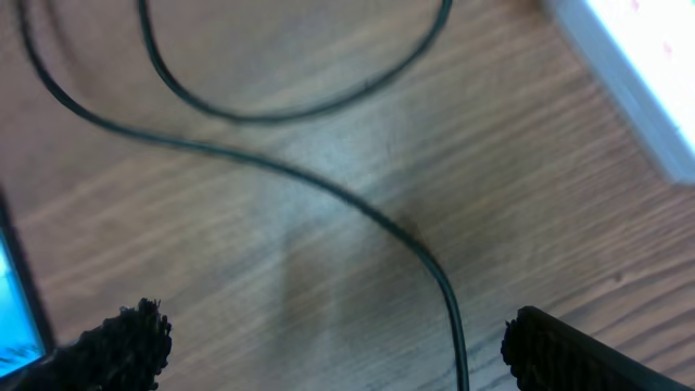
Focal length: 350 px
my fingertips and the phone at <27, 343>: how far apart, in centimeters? I'd put it at 19.5 cm.
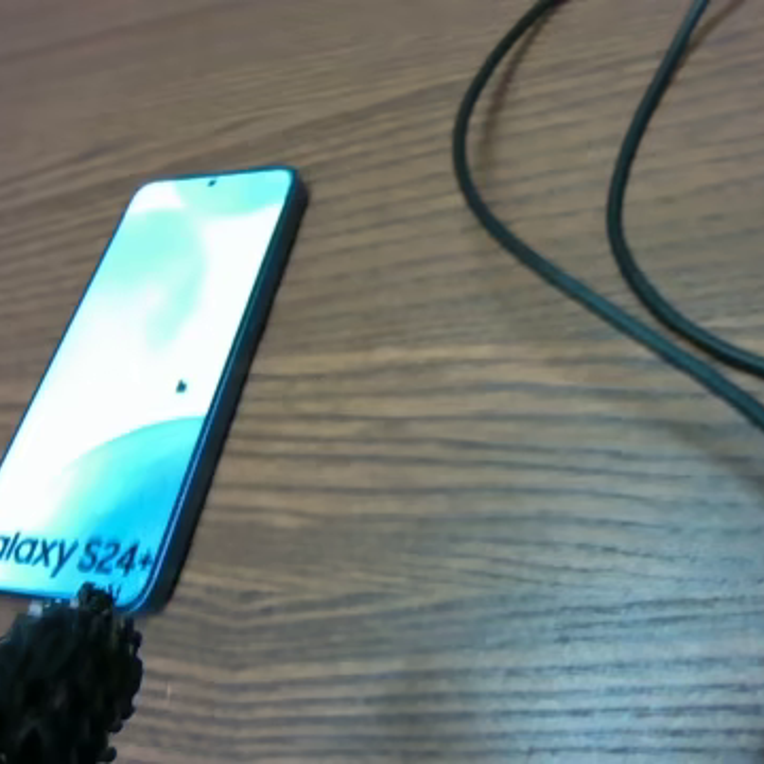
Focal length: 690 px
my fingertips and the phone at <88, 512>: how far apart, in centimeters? I'd put it at 15.3 cm.
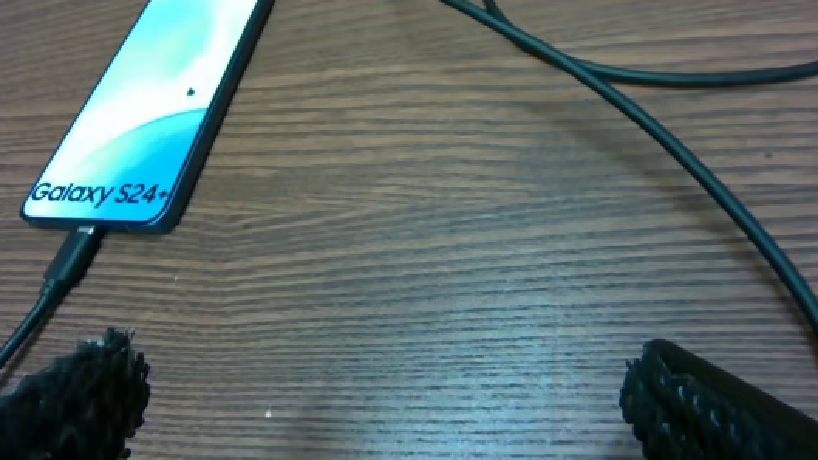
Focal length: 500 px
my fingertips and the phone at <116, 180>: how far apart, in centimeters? I'd put it at 16.3 cm.
